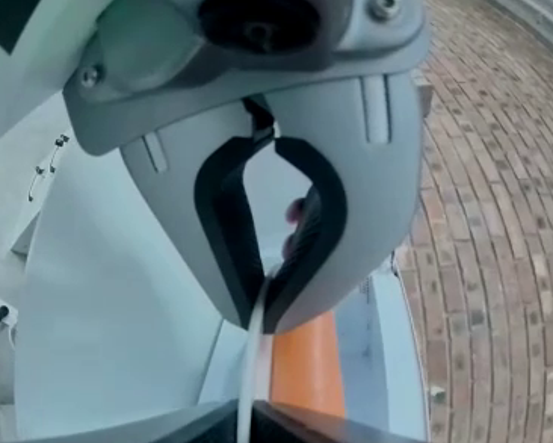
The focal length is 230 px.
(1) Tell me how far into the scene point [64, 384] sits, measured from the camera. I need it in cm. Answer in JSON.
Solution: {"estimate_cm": 9.2}
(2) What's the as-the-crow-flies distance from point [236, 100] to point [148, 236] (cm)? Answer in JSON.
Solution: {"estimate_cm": 19.3}
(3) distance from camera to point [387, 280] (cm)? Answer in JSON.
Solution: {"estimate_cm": 26.2}
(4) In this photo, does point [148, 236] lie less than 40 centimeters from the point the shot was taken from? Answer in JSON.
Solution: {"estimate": true}
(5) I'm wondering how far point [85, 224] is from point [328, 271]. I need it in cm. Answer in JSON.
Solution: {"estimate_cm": 19.0}
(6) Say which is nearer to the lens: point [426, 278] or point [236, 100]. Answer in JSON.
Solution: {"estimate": "point [236, 100]"}
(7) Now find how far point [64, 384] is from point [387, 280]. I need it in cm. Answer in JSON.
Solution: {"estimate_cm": 33.7}
